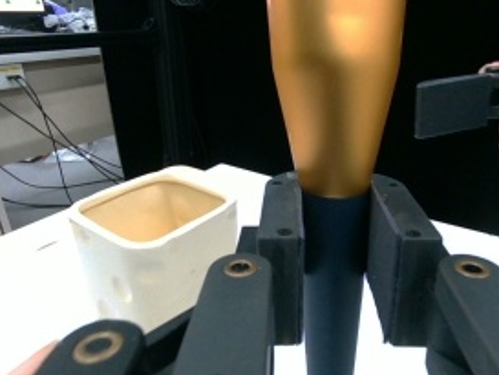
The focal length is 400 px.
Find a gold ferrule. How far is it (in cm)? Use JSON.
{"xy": [335, 10], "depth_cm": 7.1}
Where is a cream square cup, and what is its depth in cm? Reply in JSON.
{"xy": [152, 225], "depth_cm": 29.7}
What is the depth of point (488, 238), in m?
0.436
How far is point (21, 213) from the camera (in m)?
1.642
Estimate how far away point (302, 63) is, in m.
0.076
